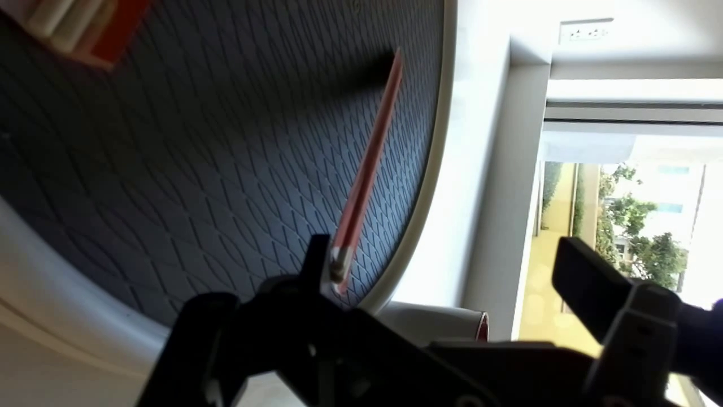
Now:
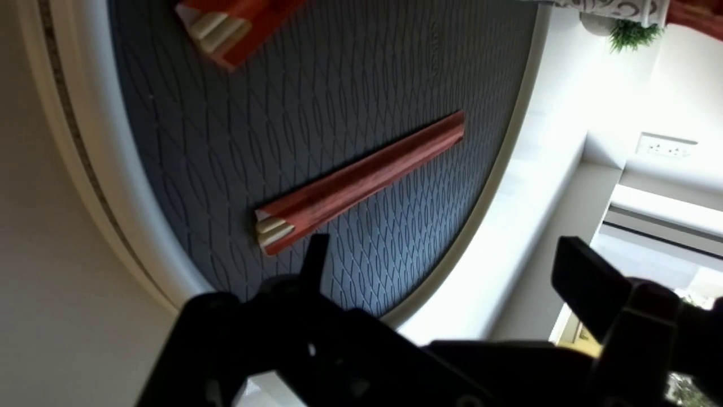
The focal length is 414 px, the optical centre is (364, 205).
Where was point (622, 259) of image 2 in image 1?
[567, 149]
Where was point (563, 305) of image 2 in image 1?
[530, 209]
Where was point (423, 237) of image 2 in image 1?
[392, 191]
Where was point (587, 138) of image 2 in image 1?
[511, 41]
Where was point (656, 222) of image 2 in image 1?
[591, 106]
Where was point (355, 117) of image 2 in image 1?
[286, 85]
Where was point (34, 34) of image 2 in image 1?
out of view
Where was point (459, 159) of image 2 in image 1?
[405, 99]
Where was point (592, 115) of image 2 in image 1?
[510, 16]
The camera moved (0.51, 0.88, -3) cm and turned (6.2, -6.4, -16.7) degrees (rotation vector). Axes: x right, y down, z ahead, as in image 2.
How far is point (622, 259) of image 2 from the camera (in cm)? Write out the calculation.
Same point in image 1: (567, 149)
Lens distortion: small
With the camera's turn undone = (567, 149) rotated by (-6.2, 6.4, 16.7) degrees = (629, 263)
Disparity in x = 629 − 622 = 7 px, too small to triangulate
Depth ≈ 118.3 cm
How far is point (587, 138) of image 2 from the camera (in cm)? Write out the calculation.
Same point in image 1: (511, 41)
Lens distortion: small
With the camera's turn undone = (511, 41) rotated by (-6.2, 6.4, 16.7) degrees = (596, 139)
Disparity in x = 596 − 587 = 9 px, too small to triangulate
Depth ≈ 105.9 cm
